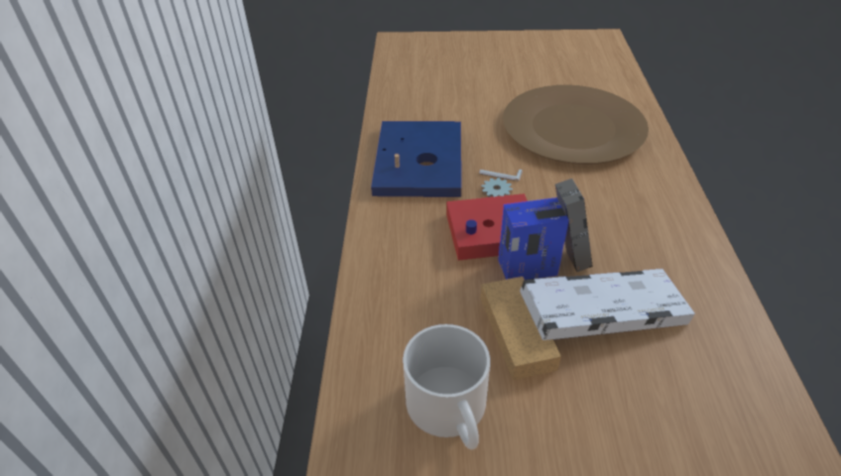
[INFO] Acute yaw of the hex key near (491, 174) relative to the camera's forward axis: 70 deg
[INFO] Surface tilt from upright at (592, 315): 81 deg
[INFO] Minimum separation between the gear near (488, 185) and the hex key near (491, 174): 0.4 inches
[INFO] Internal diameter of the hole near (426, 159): 1.4 inches
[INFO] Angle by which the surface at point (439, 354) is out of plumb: 0 deg
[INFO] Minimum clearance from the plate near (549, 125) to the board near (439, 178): 2.9 inches
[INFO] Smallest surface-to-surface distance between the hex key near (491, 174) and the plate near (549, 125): 1.7 inches
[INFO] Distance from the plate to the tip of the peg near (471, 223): 0.6 inches
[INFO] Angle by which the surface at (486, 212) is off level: 0 deg
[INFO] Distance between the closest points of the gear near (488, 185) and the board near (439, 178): 1.2 inches
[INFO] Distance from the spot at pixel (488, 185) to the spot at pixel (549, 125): 8.4 inches
